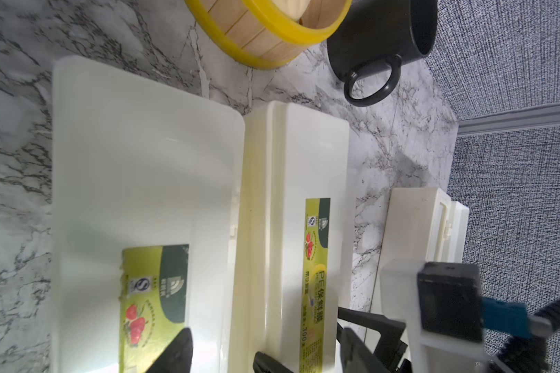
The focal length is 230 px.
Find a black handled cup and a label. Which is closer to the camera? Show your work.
Black handled cup: pixel (383, 36), depth ≈ 24.2 cm
Label: pixel (154, 280), depth ≈ 10.9 cm
Compare the depths: 10.9 < 24.2
Closer to the camera: label
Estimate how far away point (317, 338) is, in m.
0.159
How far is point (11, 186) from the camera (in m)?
0.138
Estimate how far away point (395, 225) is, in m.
0.416
